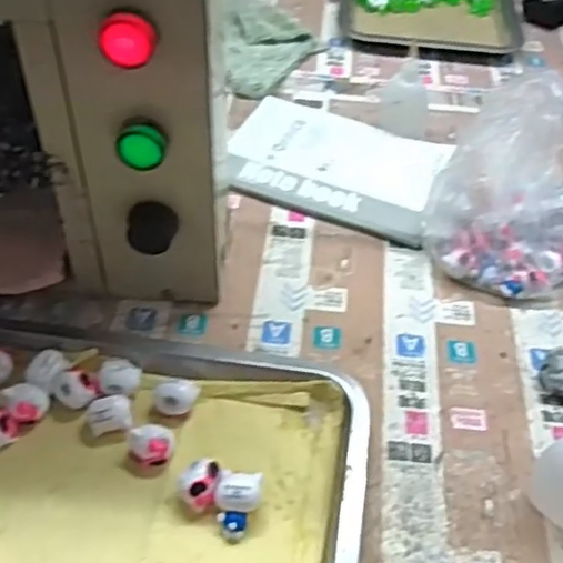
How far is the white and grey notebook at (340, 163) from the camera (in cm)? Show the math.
Endpoints: (230, 137), (429, 199)
Actual size ≈ 18.6 cm
Size in the image = √((429 - 230)² + (199 - 137)²) = 208 px
Focal length ≈ 720 px
Distance from the camera = focal length · actual size / size in the image = 720 · 18.6 / 208 = 64.4 cm
